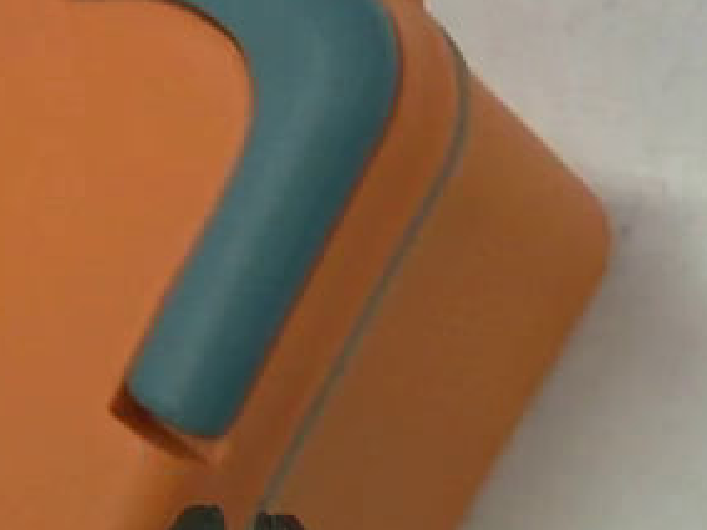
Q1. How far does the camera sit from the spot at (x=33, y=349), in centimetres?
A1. 18.8 centimetres

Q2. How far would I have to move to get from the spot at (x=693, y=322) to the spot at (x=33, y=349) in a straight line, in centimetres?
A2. 17.7 centimetres

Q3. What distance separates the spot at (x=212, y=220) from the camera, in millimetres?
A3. 175 millimetres

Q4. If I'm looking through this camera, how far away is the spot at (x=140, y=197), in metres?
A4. 0.182 metres

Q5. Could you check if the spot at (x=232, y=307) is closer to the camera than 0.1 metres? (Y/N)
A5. N

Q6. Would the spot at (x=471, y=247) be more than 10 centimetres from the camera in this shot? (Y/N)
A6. Y

